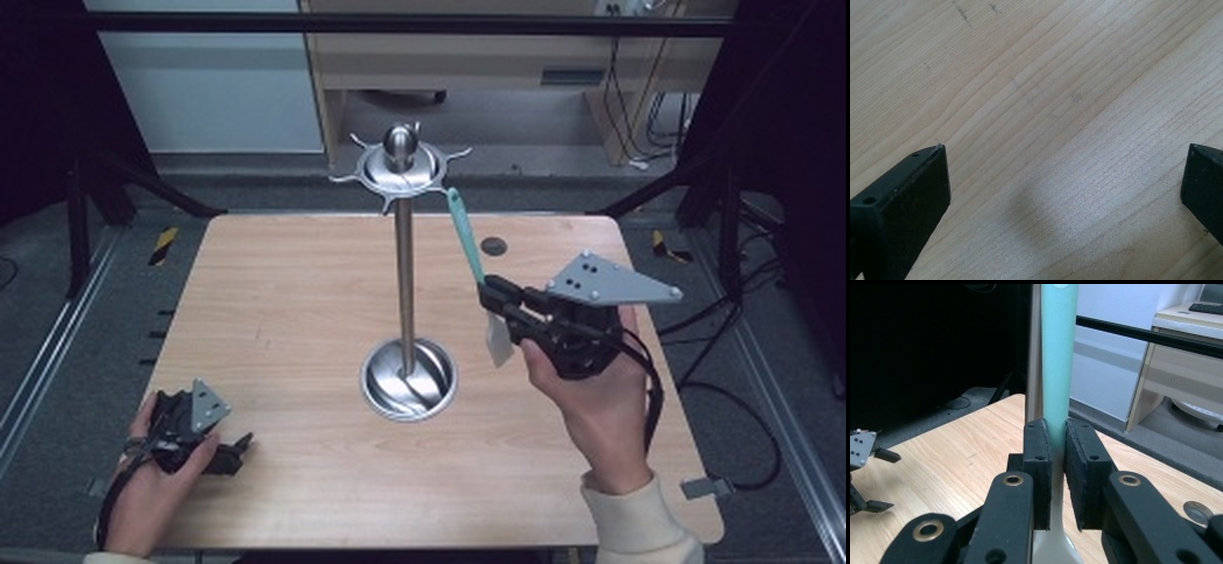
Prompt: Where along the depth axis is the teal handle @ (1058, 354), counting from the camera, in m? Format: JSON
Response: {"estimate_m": 0.09}

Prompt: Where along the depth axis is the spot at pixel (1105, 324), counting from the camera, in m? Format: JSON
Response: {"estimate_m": 1.18}

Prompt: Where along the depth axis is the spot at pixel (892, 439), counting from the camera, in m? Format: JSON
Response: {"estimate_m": 1.44}

